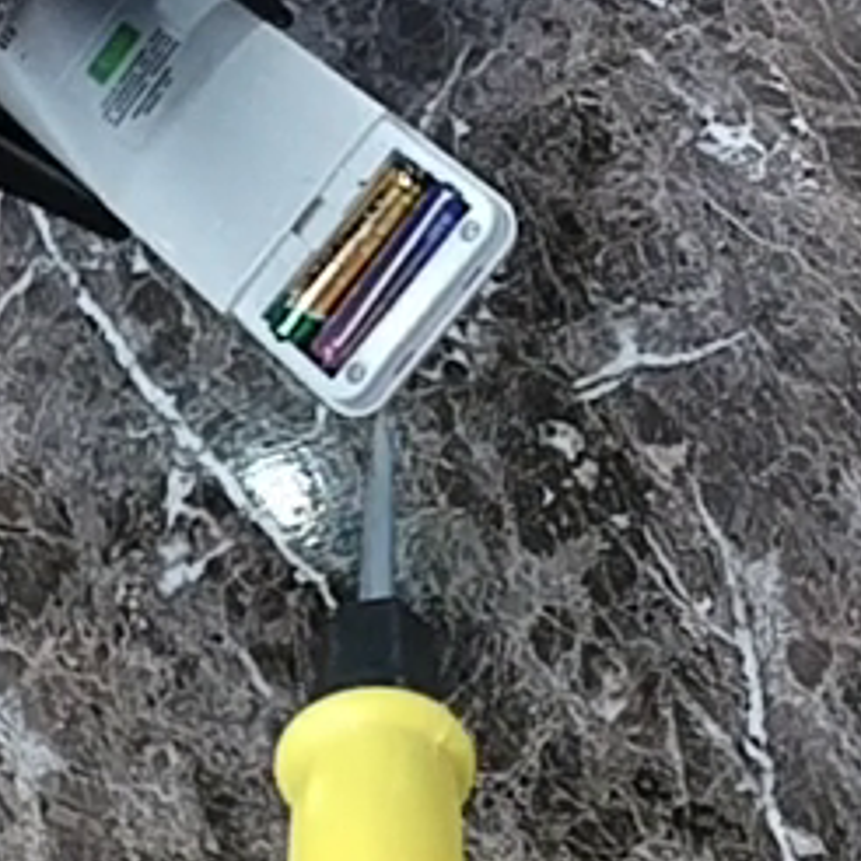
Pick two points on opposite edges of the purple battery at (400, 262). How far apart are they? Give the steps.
Real size ≈ 4.4 cm
Edges: (319, 366), (456, 192)
Size in the image = √((456 - 319)² + (366 - 192)²) = 221 px
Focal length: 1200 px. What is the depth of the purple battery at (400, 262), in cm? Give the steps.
Distance = focal length × real size / size in the image = 1200 × 4.4 / 221 = 23.9 cm
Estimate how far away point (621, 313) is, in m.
0.430
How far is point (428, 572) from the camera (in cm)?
37.9
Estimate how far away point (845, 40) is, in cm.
51.0
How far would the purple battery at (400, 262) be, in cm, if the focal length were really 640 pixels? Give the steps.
Distance = focal length × real size / size in the image = 640 × 4.4 / 221 = 12.7 cm
